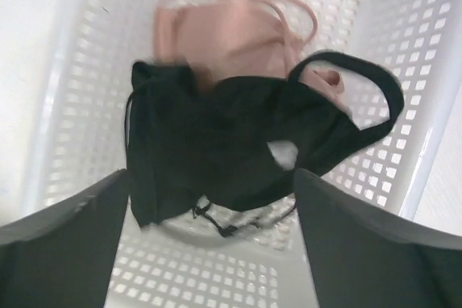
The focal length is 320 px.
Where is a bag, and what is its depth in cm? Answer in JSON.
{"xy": [195, 143], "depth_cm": 23.6}
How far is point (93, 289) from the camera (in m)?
0.107
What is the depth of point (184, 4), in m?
0.319
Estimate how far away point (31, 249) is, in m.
0.071
